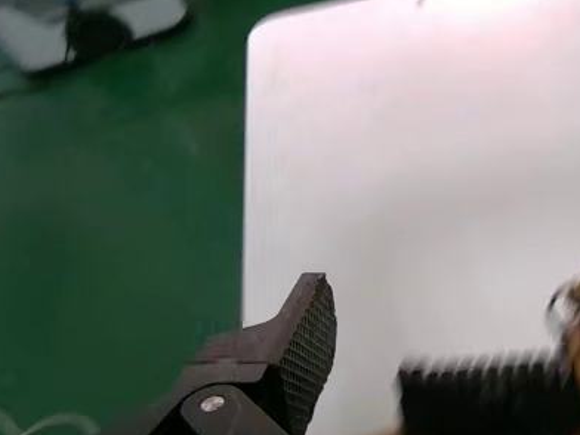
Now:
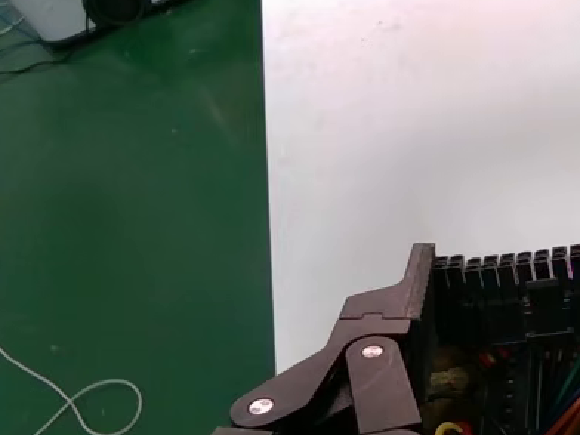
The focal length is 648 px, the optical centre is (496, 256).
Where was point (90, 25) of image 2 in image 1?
[70, 55]
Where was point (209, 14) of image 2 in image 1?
[191, 50]
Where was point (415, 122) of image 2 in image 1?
[390, 181]
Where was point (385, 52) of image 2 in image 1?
[365, 111]
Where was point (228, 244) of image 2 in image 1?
[196, 281]
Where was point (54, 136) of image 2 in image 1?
[24, 164]
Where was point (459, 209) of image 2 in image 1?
[429, 268]
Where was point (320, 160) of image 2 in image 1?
[296, 214]
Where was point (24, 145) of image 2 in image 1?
out of view
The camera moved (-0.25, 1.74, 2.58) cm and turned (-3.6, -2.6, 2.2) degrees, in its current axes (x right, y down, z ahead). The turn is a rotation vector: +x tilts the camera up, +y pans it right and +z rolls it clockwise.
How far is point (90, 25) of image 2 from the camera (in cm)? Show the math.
Match in image 1: (70, 55)
Lens distortion: small
Without the rotation = (70, 55) rotated by (3.6, 2.6, -2.2) degrees = (95, 32)
Shift in y = 32 - 25 = 7 px, too small to triangulate
Depth by eye ≈ 228.1 cm
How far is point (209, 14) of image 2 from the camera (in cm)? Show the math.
Match in image 1: (191, 50)
Lens distortion: small
Without the rotation = (191, 50) rotated by (3.6, 2.6, -2.2) degrees = (212, 20)
Shift in y = 20 - 14 = 6 px, too small to triangulate
Depth by eye ≈ 227.3 cm
